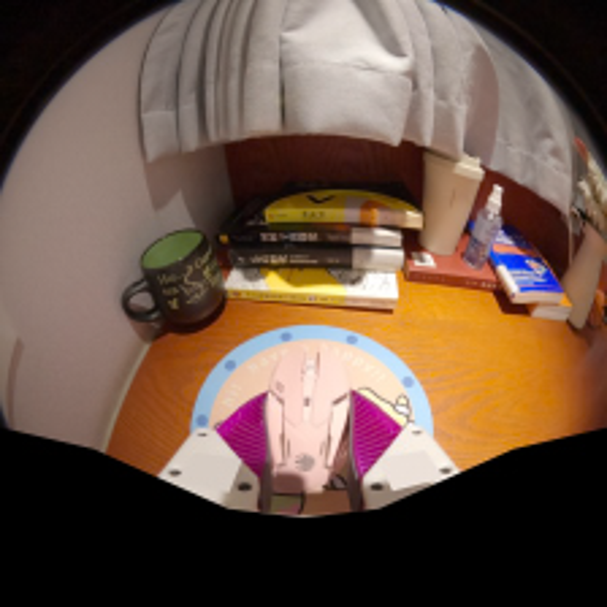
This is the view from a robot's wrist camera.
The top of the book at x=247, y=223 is 73 mm above the work surface.
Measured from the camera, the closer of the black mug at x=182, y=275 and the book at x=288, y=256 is the black mug.
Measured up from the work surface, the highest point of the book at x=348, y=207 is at 94 mm.
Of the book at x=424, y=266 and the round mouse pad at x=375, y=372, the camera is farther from the book.
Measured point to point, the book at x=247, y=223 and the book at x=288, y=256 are 78 mm apart.
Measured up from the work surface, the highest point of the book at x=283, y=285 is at 28 mm.
